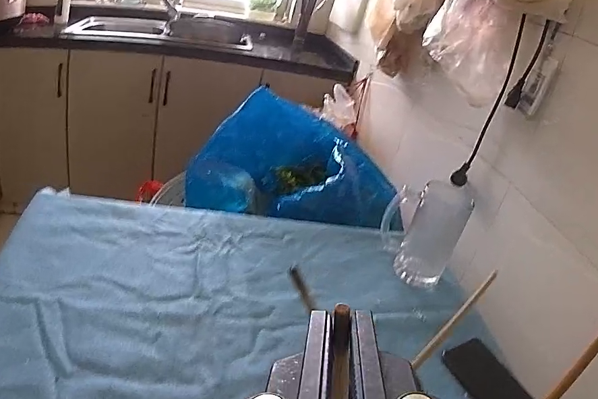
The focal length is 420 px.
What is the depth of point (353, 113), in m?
1.340
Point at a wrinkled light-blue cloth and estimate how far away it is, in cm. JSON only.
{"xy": [110, 319], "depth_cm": 41.3}
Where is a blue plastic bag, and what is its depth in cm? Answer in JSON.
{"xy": [268, 134], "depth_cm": 87.8}
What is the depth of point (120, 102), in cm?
133.1
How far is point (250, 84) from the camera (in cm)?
145.6
